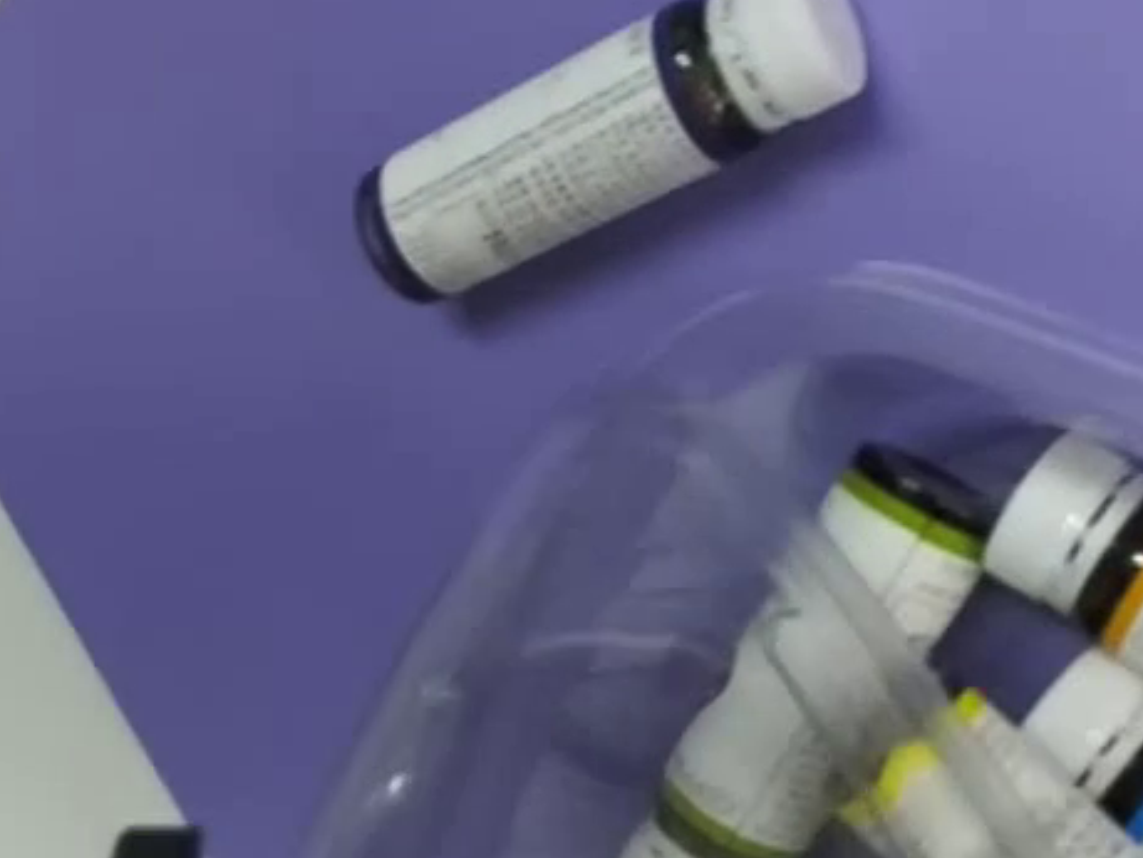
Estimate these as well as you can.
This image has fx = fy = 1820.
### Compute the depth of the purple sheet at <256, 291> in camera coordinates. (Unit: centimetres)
34

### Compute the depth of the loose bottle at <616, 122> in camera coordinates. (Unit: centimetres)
27

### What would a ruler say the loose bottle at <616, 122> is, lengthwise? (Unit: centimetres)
8

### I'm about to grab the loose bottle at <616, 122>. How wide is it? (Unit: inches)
1

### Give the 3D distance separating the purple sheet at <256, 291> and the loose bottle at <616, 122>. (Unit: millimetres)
91

